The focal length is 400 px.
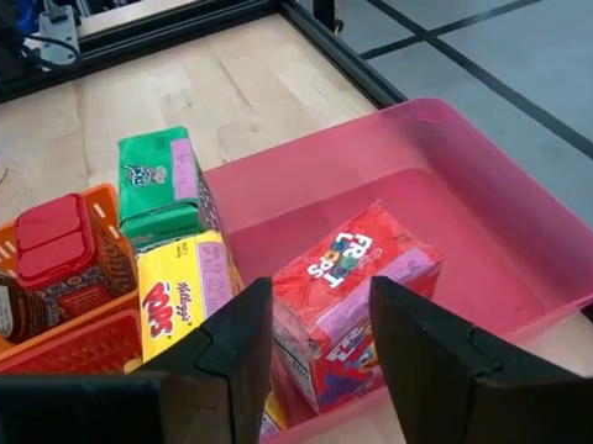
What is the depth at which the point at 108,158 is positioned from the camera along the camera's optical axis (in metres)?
0.41

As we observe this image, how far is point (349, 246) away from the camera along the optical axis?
169 millimetres

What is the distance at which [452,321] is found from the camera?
0.08 meters

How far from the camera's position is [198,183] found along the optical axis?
0.21 meters

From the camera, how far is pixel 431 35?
1.99 meters

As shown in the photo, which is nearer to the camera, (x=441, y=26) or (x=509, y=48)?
(x=509, y=48)

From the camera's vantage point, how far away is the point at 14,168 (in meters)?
0.42

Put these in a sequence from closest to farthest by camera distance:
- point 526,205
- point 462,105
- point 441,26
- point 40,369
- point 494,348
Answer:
point 494,348
point 40,369
point 526,205
point 462,105
point 441,26

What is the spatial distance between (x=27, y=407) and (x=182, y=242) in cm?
14.2

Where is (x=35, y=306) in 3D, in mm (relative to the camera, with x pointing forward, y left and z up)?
(275, 185, -60)

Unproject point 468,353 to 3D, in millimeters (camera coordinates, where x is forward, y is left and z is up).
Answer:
(65, -28, -21)

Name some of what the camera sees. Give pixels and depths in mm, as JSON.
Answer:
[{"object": "pink plastic tray", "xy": [526, 234], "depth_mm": 278}, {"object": "red cereal box", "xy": [353, 296], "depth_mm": 153}]

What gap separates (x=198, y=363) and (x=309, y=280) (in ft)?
0.34

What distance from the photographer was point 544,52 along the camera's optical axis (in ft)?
5.90

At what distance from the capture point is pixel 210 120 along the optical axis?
43.4 cm

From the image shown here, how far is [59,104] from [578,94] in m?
1.82

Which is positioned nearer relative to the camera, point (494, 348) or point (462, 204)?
point (494, 348)

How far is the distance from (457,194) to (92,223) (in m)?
0.27
